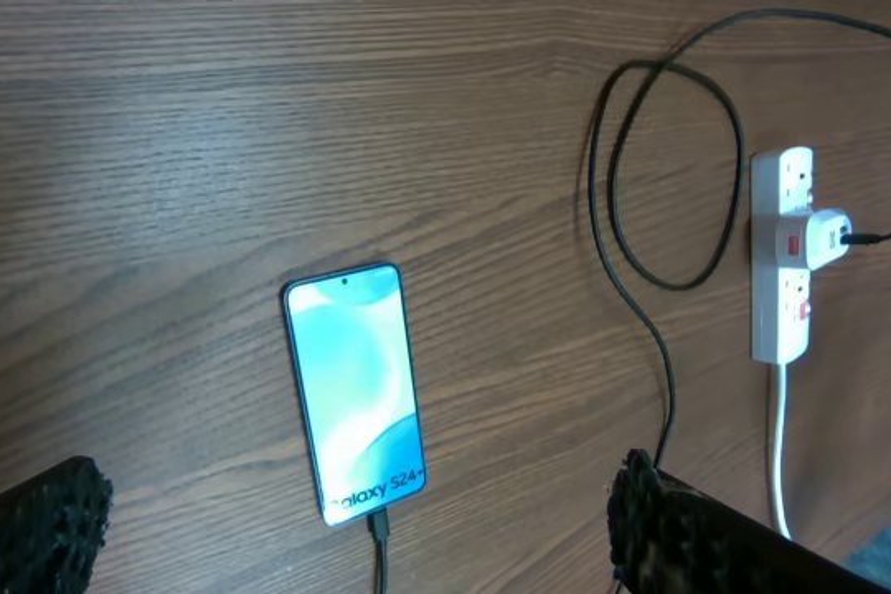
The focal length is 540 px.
Input: how far ahead along the gripper direction is the phone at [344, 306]
Output: 21.2 cm from the fingertips.
Input: Sideways, where's the phone compared to the fingertips?
Output: Close to 1.3 cm left.
